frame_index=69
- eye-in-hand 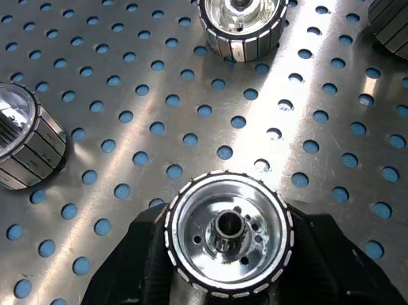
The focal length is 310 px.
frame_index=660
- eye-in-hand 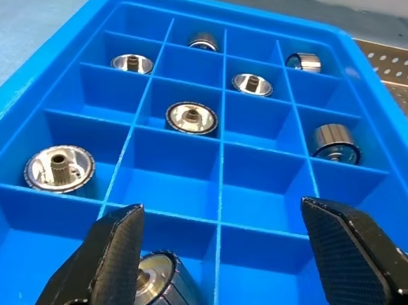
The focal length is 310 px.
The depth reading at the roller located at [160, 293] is 4.3 inches.
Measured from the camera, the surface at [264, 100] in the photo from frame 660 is 8.5 inches away.
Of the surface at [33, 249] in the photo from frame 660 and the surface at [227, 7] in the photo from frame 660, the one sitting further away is the surface at [227, 7] in the photo from frame 660.
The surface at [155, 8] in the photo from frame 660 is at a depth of 10.7 inches.
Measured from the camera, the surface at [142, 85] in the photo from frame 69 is 5.7 inches away.
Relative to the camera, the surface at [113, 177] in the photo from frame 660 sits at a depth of 5.6 inches.
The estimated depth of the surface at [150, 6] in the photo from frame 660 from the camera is 10.8 inches.
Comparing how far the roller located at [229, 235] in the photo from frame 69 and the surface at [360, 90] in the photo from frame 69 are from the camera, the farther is the surface at [360, 90] in the photo from frame 69.
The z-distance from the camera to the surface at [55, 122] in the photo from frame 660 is 6.5 inches.
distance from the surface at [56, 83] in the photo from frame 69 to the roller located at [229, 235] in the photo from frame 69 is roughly 4.5 inches
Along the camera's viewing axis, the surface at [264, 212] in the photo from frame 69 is 3.7 inches out.
